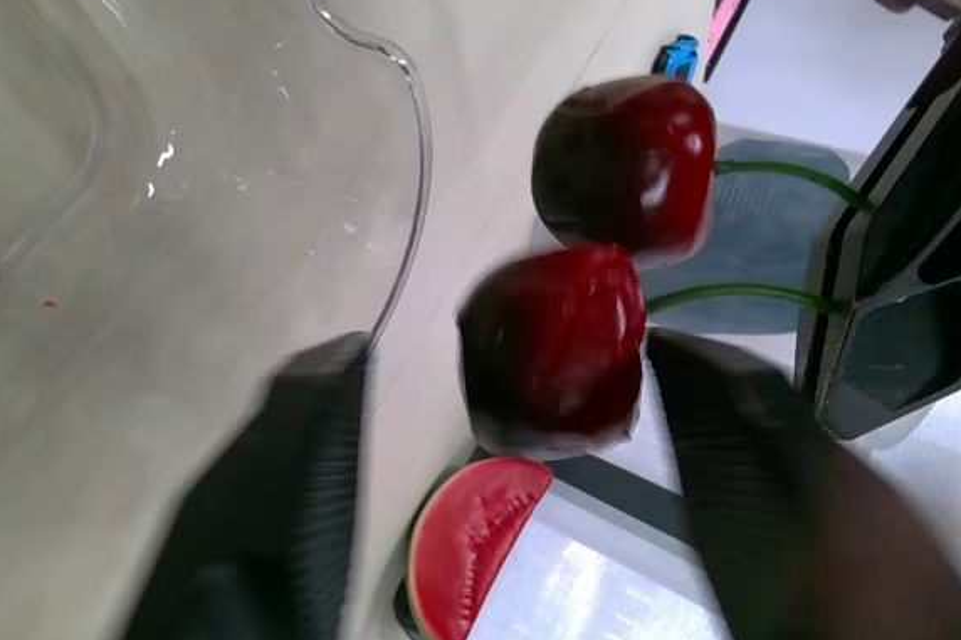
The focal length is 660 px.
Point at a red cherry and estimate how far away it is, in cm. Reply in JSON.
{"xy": [555, 325], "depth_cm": 8.1}
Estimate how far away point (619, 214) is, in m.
0.095
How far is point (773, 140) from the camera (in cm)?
43.8
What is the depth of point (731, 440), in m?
0.073
